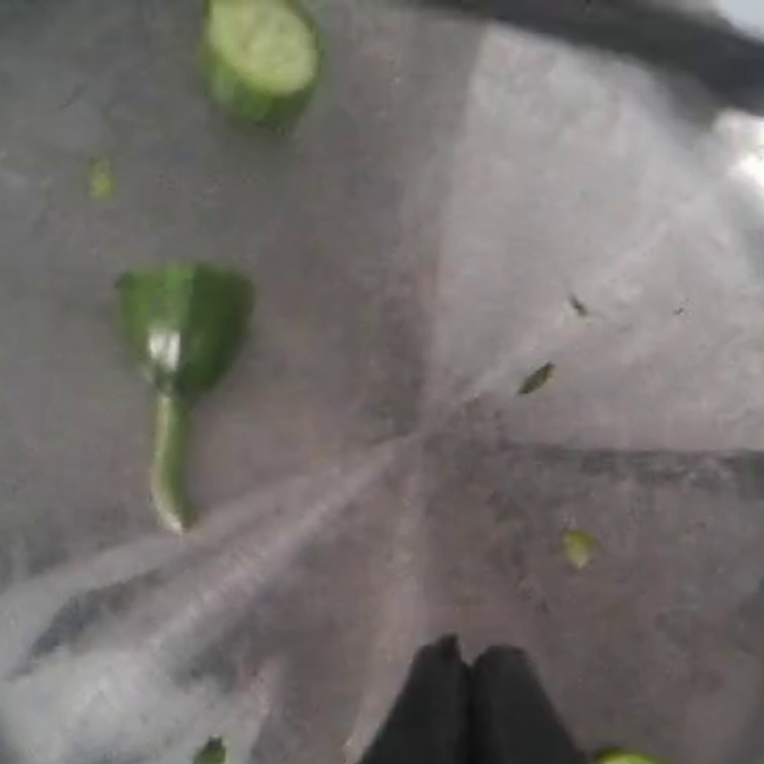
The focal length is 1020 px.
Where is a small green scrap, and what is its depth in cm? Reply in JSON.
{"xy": [210, 756], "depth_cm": 20.3}
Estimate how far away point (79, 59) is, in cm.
20.9
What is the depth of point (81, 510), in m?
0.200
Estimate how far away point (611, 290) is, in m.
0.251
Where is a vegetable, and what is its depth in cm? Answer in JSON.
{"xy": [261, 42], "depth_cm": 21.3}
